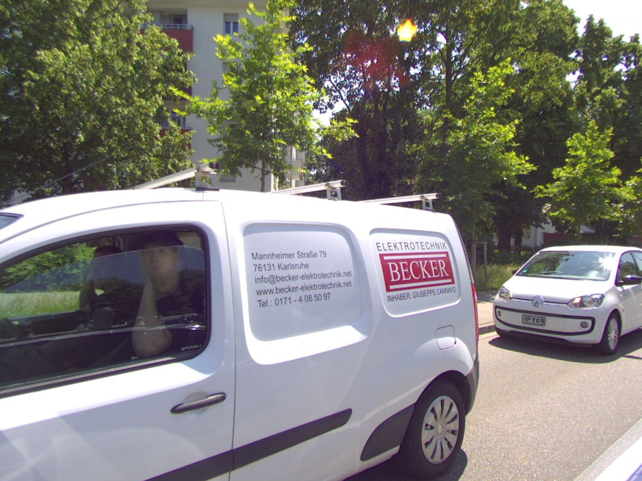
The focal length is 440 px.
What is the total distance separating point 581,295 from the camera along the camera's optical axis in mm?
6103

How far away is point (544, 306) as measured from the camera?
6308mm

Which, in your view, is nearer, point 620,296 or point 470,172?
point 620,296

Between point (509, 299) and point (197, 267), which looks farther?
point (509, 299)

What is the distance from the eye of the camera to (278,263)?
213 cm

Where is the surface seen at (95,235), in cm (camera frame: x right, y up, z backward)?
(-85, 2, -162)

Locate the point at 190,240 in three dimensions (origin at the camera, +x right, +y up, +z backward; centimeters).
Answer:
(-62, 0, -206)

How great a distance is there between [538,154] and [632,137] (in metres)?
19.3

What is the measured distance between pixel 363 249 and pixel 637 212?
87.4ft

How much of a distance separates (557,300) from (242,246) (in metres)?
5.64

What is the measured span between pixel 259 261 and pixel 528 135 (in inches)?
1037

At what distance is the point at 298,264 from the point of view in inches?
87.1

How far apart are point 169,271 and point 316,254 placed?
748 mm

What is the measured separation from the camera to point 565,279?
21.6 feet

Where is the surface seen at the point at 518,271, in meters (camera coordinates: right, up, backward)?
(3.27, -0.51, -7.36)

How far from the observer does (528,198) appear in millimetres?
25082

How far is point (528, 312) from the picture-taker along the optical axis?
6459 mm

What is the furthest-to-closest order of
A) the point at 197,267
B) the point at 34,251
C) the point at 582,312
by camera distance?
the point at 582,312, the point at 197,267, the point at 34,251

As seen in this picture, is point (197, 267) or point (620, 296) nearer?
point (197, 267)

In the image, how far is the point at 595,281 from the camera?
6316 mm

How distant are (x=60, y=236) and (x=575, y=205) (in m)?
20.6

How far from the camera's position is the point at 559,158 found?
2406cm

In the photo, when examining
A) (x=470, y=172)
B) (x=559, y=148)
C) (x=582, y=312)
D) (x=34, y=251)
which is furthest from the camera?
(x=559, y=148)
